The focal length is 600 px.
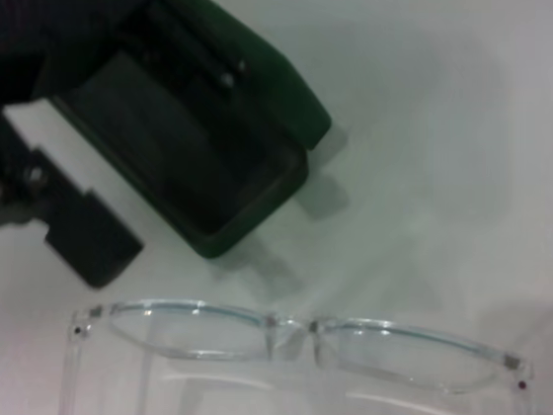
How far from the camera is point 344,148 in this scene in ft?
0.932

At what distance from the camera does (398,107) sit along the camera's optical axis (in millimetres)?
291

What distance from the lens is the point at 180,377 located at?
246 millimetres

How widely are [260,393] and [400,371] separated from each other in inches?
2.22

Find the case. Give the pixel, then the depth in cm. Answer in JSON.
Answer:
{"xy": [203, 159], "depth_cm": 26.8}

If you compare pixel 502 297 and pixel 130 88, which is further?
pixel 130 88

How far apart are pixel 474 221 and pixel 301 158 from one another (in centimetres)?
8.0

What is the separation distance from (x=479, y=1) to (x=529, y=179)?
0.106 metres

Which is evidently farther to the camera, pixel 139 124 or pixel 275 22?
pixel 275 22

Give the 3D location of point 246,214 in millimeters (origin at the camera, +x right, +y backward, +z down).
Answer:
(-13, -258, 3)

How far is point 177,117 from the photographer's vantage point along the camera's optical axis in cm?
28.0

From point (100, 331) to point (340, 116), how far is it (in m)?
0.148

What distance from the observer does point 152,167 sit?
27.0 cm

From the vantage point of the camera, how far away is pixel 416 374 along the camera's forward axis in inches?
9.30

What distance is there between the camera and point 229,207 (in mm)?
256

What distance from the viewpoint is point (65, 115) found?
298mm

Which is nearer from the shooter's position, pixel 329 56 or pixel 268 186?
pixel 268 186

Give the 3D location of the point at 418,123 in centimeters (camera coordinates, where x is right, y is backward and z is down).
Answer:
(6.8, -28.5, -4.0)
